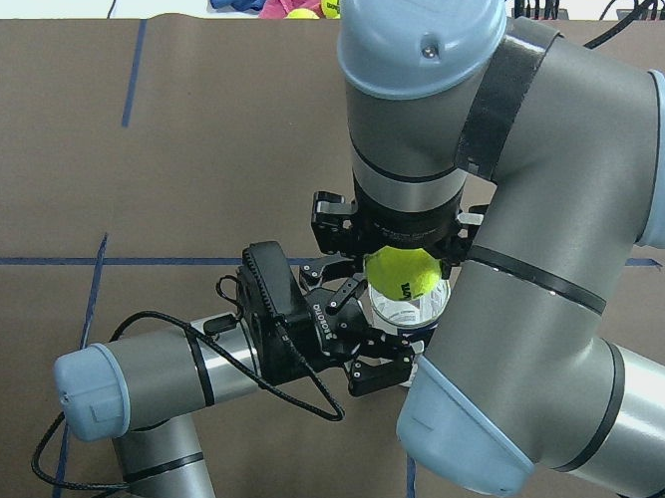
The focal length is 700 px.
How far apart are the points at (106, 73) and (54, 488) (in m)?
0.590
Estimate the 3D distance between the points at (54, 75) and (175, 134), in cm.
21.0
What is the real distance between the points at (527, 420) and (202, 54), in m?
0.909
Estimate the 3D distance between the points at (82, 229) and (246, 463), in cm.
39.1
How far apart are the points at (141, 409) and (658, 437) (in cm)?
40.5
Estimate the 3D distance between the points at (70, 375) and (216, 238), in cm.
39.9
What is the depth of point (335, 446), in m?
0.814
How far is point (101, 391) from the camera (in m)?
0.542
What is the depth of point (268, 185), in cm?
93.7
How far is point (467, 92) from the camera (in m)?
0.323
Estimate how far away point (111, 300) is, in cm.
87.1
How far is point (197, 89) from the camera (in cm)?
98.8
